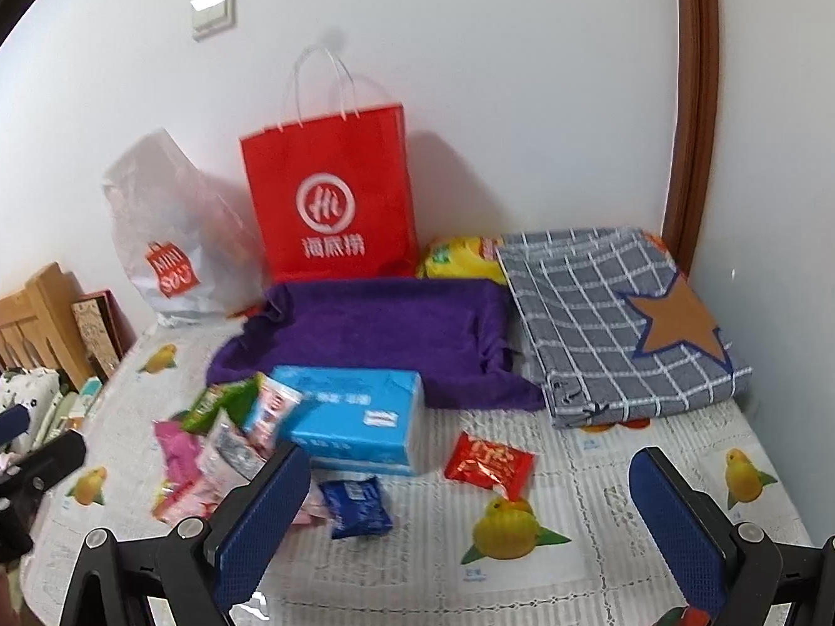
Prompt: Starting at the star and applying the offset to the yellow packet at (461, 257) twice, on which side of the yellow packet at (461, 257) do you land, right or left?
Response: left

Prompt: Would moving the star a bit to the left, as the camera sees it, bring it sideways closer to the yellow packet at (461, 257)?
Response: yes

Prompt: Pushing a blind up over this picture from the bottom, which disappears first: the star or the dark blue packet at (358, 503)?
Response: the dark blue packet

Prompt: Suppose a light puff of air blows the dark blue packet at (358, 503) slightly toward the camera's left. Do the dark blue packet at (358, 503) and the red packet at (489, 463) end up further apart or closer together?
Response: further apart

